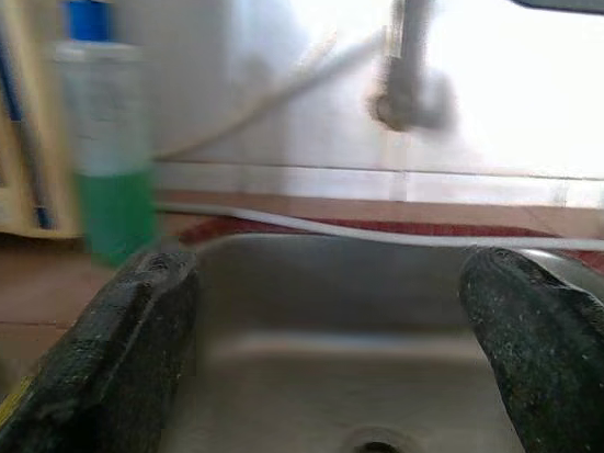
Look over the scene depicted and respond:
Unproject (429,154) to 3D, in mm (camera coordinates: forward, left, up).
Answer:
(506, -146, 83)

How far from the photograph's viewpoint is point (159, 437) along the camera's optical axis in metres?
0.078

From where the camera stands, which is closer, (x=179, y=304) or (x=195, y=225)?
(x=179, y=304)

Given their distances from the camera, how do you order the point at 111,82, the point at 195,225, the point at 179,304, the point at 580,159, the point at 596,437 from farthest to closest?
the point at 580,159 > the point at 195,225 > the point at 111,82 > the point at 179,304 > the point at 596,437

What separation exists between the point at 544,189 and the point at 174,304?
54.1 cm

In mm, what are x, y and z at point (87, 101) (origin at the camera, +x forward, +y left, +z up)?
(304, 149, 86)

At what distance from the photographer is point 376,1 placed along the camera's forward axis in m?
0.442

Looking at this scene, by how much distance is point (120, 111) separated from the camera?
315mm

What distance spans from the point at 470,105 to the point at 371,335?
0.912 feet

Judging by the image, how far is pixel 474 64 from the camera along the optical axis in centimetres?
46.6

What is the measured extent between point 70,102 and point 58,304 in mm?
144

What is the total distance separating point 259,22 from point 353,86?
11.8cm

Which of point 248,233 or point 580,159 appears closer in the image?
point 248,233

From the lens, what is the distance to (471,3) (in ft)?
1.459

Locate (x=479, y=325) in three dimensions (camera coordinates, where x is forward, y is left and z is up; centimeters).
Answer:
(9.5, -3.9, -2.2)

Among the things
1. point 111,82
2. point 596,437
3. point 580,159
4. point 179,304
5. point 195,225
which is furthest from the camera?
point 580,159

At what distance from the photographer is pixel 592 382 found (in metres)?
0.062

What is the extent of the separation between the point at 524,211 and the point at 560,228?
5.0cm

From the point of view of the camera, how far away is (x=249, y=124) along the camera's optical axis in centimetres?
49.5

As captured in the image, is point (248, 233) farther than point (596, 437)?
Yes

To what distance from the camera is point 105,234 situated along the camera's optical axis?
0.347 m

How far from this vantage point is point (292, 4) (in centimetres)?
44.8

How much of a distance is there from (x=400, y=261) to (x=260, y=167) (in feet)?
0.637
